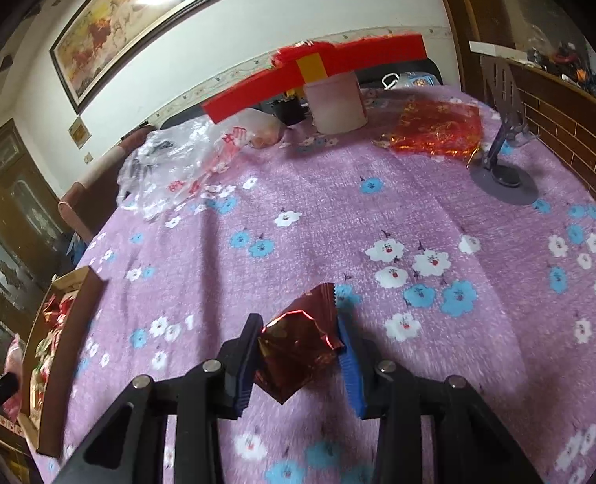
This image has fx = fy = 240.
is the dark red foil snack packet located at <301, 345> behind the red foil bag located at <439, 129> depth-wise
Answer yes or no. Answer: no
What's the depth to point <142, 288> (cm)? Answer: approximately 23.6 cm
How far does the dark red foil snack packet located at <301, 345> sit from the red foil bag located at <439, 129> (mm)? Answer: approximately 289 mm
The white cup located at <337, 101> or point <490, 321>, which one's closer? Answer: point <490, 321>
